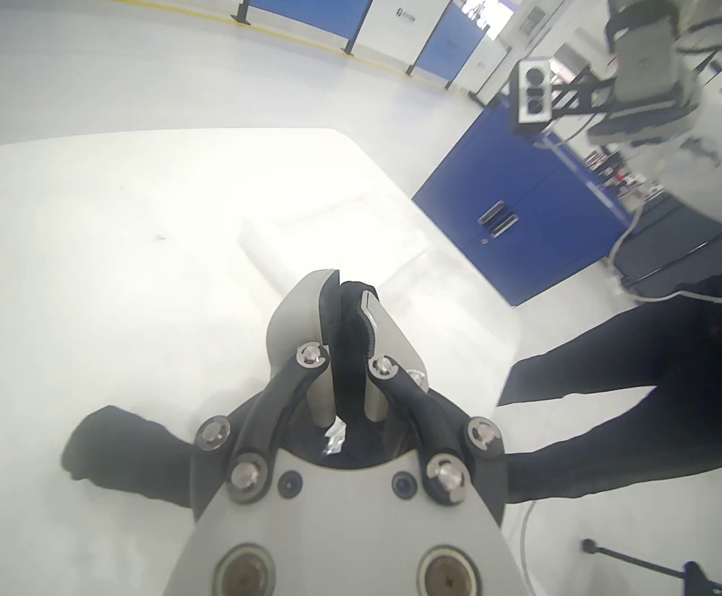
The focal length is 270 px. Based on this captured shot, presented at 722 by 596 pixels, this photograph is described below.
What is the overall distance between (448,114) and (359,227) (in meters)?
4.836

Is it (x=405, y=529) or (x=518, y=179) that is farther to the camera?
(x=518, y=179)

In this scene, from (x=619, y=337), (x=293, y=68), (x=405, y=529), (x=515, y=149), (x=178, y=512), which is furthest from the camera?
(x=293, y=68)

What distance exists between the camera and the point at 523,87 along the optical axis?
254 millimetres

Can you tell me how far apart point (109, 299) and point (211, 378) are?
0.114 metres

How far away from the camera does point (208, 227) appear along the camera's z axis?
0.314 metres

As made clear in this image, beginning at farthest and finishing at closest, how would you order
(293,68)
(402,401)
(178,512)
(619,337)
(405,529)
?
(293,68)
(619,337)
(178,512)
(402,401)
(405,529)

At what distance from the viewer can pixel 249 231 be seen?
0.300m

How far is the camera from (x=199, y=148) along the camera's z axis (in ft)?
1.236

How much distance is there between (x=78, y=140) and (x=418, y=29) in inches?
202.03

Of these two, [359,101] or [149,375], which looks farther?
[359,101]

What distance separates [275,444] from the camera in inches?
2.63

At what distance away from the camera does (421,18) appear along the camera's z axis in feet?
11.543

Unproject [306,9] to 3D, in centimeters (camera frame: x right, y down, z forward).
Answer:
(-46.3, -298.9, 258.7)

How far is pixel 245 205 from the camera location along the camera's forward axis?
36.1 centimetres

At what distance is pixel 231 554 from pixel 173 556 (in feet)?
0.632

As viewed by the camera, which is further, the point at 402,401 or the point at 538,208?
the point at 538,208

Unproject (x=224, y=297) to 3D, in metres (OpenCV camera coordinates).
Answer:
(-0.132, -0.001, 0.280)

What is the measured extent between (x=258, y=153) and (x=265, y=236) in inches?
9.08

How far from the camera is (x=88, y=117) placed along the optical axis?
3.581 ft

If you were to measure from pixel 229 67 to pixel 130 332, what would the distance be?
2451mm

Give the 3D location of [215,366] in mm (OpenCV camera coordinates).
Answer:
(-123, 62, 240)

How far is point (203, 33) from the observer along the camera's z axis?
1948 mm
